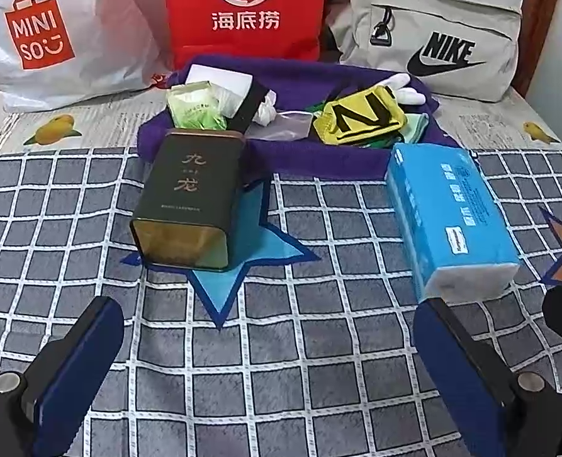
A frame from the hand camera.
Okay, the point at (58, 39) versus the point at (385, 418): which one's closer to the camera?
point at (385, 418)
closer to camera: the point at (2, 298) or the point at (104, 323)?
point at (104, 323)
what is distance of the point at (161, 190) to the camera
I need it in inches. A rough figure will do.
12
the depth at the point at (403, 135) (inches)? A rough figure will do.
18
